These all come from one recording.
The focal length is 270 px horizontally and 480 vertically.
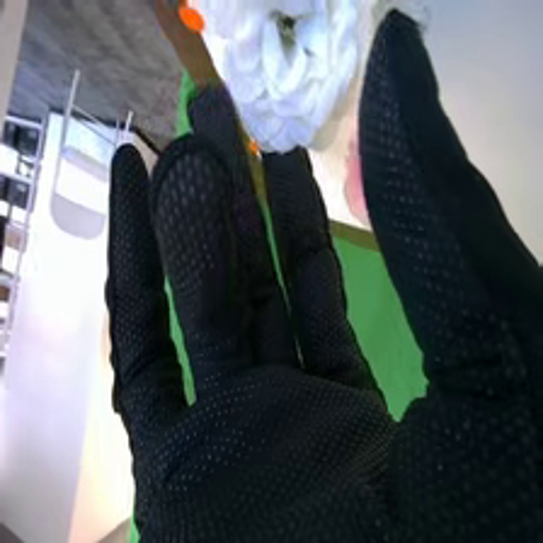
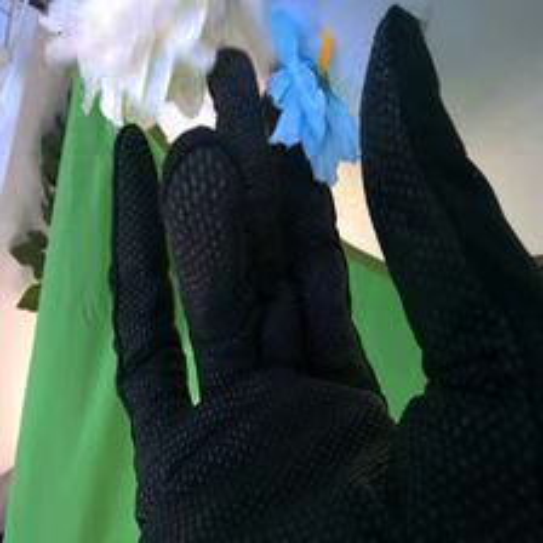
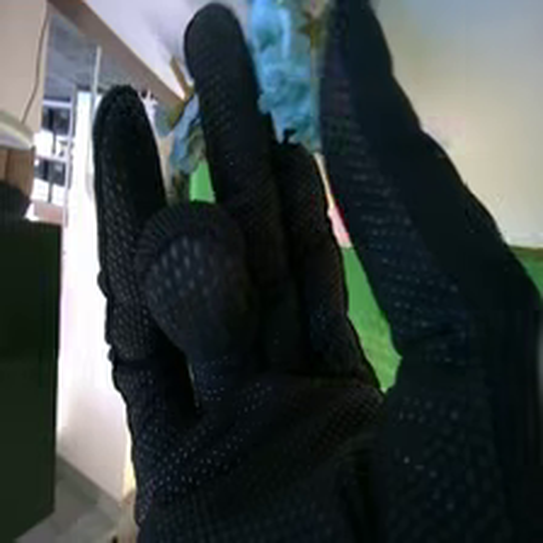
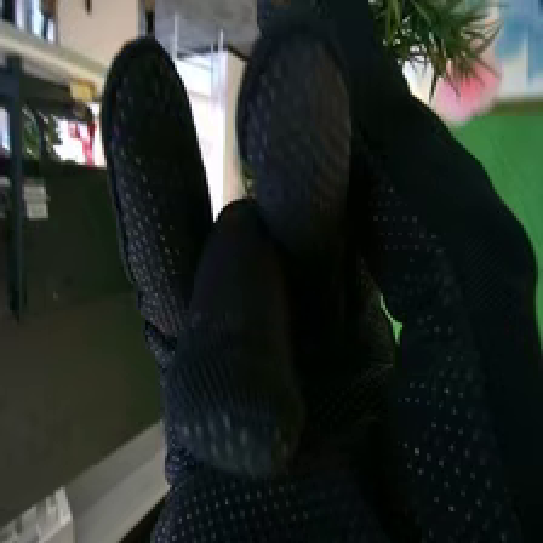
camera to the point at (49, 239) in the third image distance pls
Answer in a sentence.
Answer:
The depth of the point at (49, 239) in the third image is 22 in.
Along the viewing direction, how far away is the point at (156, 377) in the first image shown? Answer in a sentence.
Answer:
Looking through the camera, the point at (156, 377) in the first image shown is about 4 in away.
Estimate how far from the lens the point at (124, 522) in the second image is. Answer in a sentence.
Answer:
The camera is separated from the point at (124, 522) in the second image by 25 in.
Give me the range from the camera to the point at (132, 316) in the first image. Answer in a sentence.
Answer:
The point at (132, 316) in the first image has a depth from the camera of 4 in.
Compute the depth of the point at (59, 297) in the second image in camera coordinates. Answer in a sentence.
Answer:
Seen from the camera, the point at (59, 297) in the second image lies at a depth of 28 in.
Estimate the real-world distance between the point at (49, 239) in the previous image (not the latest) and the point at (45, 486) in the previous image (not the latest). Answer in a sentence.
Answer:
In the real scene, the point at (49, 239) in the previous image (not the latest) and the point at (45, 486) in the previous image (not the latest) are separated by 12 in, point to point.
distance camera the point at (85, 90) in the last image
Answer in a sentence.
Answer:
Seen from the camera, the point at (85, 90) in the last image lies at a depth of 19 in.
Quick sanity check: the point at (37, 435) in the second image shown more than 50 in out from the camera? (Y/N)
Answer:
N.
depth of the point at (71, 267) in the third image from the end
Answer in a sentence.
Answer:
The point at (71, 267) in the third image from the end lies at roughly 28 in from the camera.
